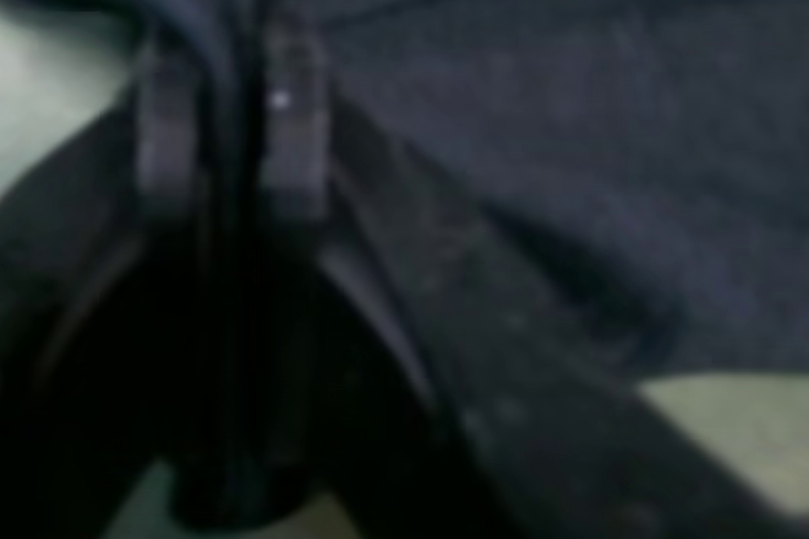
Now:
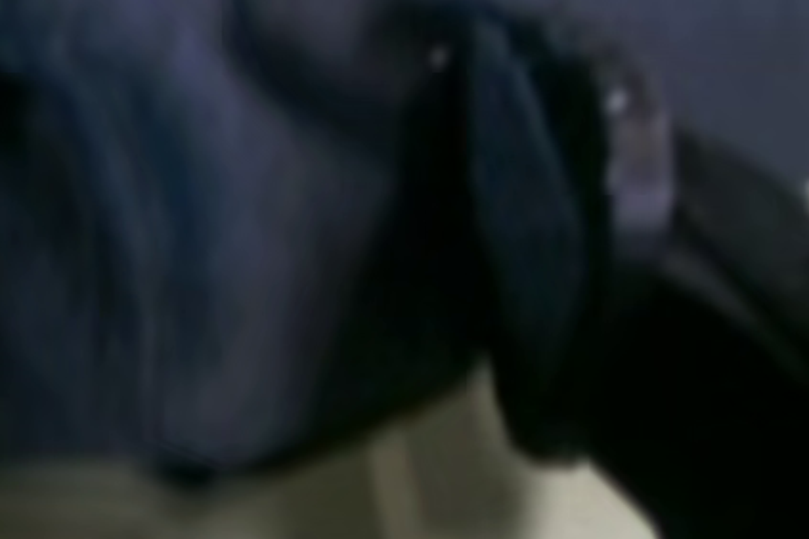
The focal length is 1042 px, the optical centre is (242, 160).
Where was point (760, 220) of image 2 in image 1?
on the gripper
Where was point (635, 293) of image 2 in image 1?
on the gripper
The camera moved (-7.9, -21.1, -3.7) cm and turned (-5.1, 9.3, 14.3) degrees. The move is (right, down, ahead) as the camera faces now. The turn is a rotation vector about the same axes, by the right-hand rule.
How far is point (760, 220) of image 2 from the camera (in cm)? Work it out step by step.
In image 1: it moves with the camera, so can't triangulate
Depth by eye: about 7.4 cm
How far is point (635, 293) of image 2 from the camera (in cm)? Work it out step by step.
In image 1: it moves with the camera, so can't triangulate
Depth by eye: about 7.6 cm
